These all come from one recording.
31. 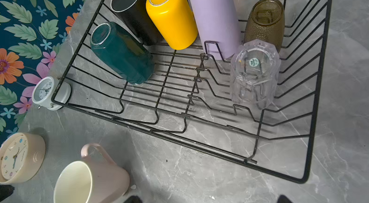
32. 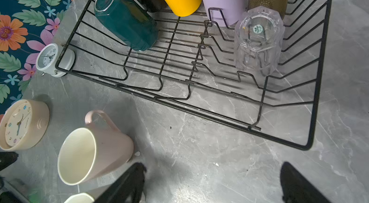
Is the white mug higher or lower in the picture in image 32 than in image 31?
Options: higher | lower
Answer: higher
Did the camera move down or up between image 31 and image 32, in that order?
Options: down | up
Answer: down
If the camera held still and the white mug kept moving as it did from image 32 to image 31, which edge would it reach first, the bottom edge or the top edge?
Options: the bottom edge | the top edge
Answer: the bottom edge
